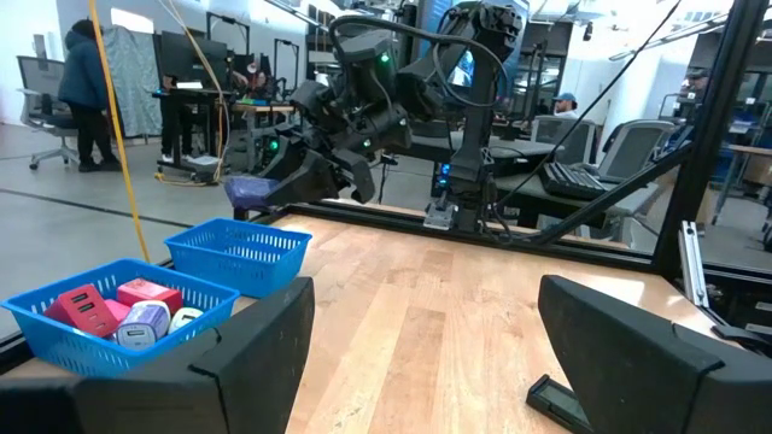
Find the left/right offset of the red block at pixel (79, 309) relative to the tips of the gripper. No need to be exact. Answer: left by 26 cm
